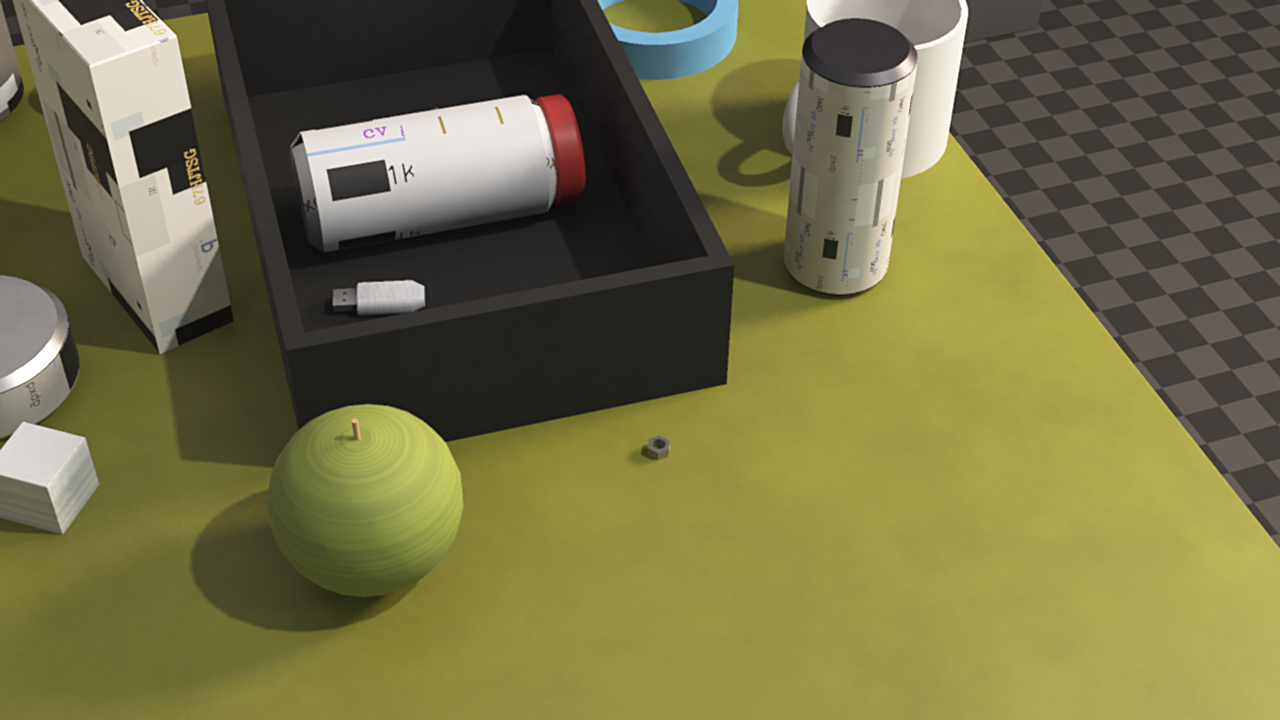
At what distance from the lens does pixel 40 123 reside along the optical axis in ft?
3.226

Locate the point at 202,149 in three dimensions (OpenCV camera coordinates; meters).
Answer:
(-0.240, -0.115, 0.968)

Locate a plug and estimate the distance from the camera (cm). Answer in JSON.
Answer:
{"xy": [380, 298], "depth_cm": 86.2}

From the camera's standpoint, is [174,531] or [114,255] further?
[114,255]

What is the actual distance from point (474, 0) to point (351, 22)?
7.0cm

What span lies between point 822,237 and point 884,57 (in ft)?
0.322

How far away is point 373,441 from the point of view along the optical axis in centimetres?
71.0

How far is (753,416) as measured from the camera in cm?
82.6

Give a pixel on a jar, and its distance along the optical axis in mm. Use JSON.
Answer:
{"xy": [437, 170], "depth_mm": 872}

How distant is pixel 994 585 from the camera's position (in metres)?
0.755

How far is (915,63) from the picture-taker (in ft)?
2.647

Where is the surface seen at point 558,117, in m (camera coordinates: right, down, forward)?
(-0.041, -0.122, 0.891)

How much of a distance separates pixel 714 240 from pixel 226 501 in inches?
9.73

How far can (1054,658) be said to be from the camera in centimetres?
72.7

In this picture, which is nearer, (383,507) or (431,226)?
(383,507)

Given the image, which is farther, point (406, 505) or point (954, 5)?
point (954, 5)

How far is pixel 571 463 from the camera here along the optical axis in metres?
0.803

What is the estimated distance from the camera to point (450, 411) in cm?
79.9

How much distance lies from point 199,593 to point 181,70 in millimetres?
225
